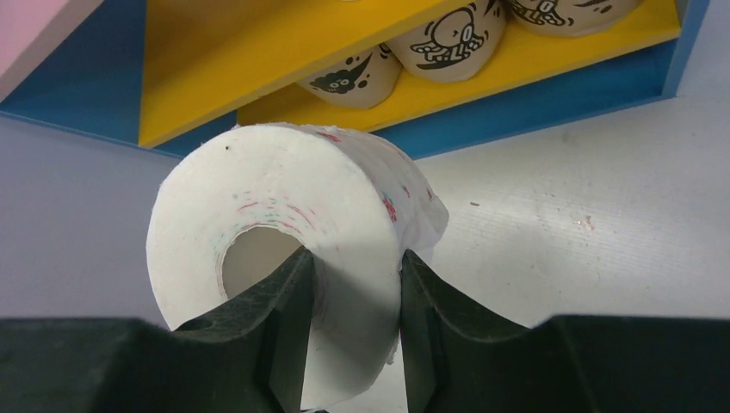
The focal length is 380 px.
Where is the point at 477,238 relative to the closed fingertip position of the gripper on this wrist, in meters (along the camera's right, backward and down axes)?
(0.146, -0.314, 0.022)

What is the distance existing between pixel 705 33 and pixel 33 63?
1.903 ft

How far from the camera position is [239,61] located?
1.056 feet

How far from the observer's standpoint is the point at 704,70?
360 mm

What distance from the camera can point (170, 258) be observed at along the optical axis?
0.15m

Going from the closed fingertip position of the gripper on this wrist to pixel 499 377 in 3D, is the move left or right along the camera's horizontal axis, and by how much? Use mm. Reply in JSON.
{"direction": "right", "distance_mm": 20}

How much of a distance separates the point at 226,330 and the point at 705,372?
6.4cm

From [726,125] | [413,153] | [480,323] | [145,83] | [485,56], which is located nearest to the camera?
[480,323]

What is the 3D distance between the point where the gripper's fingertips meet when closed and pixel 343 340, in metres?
0.03

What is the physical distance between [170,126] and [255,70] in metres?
0.13

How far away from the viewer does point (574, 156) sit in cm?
41.4

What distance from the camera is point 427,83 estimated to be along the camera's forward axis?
0.37 meters

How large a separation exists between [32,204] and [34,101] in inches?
7.35

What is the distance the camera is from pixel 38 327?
0.107 feet

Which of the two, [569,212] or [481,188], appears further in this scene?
[481,188]

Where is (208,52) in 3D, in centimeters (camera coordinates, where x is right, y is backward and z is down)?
(-14.5, -35.1, -14.5)

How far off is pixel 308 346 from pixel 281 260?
0.03 meters

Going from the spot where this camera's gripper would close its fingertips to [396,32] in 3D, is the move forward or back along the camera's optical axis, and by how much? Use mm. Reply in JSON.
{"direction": "forward", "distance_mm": 96}

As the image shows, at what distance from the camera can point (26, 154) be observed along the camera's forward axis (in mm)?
446

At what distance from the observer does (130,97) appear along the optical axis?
41.0 cm

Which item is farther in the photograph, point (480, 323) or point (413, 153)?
point (413, 153)

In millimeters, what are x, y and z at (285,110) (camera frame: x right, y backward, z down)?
(-97, -474, -121)

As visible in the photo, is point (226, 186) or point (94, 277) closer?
point (226, 186)

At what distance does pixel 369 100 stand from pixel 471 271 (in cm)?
24.2

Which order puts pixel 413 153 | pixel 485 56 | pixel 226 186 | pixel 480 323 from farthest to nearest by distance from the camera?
pixel 413 153 > pixel 485 56 > pixel 226 186 > pixel 480 323

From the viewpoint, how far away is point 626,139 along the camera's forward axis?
0.39m

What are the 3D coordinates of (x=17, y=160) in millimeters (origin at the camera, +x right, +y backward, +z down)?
(-412, -441, -54)
